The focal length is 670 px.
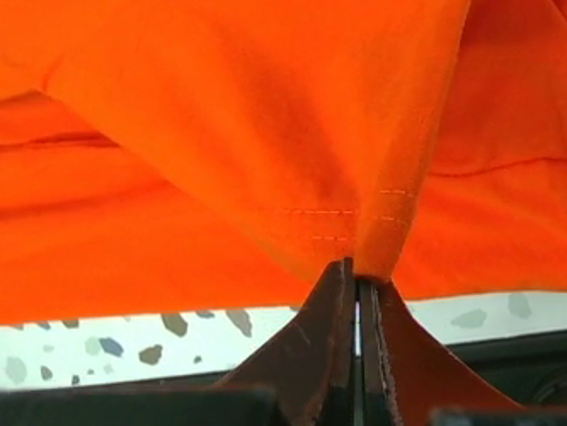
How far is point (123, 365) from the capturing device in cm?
41.1

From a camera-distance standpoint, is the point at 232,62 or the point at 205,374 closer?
the point at 232,62

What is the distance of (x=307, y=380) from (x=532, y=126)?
212 millimetres

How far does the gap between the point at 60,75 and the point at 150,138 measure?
60 millimetres

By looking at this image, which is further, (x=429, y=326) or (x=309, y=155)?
(x=429, y=326)

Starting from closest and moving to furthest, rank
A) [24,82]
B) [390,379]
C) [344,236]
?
1. [390,379]
2. [344,236]
3. [24,82]

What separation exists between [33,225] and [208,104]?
161mm

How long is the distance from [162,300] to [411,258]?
143 millimetres

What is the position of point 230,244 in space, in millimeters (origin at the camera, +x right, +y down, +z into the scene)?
(-26, 16, 348)

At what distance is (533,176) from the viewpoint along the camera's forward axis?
0.27 metres

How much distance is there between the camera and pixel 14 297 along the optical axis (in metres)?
0.41

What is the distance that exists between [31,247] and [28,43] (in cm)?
12.1

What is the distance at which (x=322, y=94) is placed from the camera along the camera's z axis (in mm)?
247

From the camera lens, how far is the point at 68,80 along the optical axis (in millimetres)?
312

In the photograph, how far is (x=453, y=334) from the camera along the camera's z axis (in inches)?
12.98

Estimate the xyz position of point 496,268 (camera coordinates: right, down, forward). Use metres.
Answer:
(0.096, 0.025, 0.294)

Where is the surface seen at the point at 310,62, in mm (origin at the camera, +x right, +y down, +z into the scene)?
(10, -56, 248)

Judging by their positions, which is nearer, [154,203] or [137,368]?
[154,203]

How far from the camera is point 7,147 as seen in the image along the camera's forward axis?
371mm

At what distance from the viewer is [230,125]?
267mm

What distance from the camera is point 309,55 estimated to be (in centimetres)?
24.8

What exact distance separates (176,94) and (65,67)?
2.61 inches

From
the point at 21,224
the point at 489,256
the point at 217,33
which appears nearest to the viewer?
the point at 217,33
